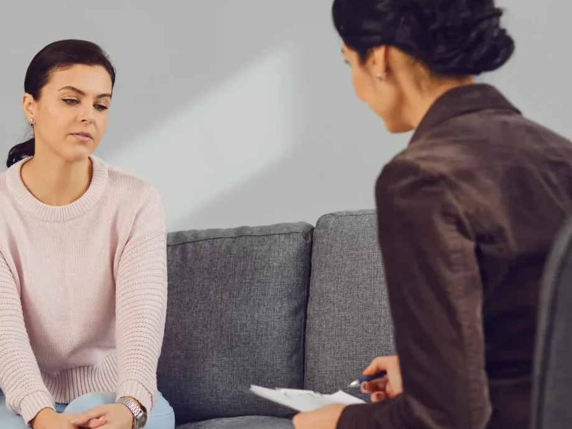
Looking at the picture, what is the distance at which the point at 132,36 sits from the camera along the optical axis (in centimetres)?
304

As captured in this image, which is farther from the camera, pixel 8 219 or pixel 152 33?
pixel 152 33

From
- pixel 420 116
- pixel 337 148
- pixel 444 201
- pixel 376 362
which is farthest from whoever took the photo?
pixel 337 148

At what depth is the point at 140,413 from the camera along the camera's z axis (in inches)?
73.6

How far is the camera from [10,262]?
1.98 m

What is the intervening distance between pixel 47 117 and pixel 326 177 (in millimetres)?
1134

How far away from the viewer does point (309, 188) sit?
9.70ft

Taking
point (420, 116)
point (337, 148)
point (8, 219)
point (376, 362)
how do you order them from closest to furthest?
1. point (420, 116)
2. point (376, 362)
3. point (8, 219)
4. point (337, 148)

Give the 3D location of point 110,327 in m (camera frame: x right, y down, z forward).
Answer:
(-0.36, 0.23, 2.08)

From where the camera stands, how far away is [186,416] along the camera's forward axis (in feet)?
7.69

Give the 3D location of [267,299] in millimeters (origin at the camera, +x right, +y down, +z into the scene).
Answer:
(-42, 194, 2332)

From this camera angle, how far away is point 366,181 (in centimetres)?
294

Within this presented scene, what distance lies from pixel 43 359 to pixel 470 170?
4.07 feet

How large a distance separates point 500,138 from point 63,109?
1.11 m

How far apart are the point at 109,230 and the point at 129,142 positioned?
1.04 metres

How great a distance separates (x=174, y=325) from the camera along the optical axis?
2.34 meters

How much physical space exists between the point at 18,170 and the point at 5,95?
1.12m

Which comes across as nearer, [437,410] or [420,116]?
[437,410]

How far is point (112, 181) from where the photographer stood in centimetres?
209

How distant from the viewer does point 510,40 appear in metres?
1.25

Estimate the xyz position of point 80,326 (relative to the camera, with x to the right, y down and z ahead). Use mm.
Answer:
(-408, 222, 2014)

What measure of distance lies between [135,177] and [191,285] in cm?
36

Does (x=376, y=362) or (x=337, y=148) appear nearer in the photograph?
(x=376, y=362)
